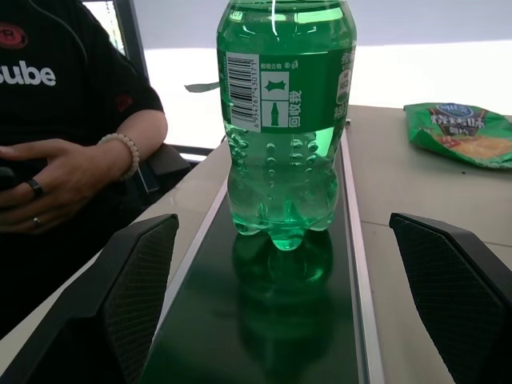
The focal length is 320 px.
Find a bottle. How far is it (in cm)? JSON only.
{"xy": [294, 87], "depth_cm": 12.6}
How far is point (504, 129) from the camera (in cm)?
42.5
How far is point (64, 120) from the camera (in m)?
0.53
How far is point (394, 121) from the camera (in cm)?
52.0
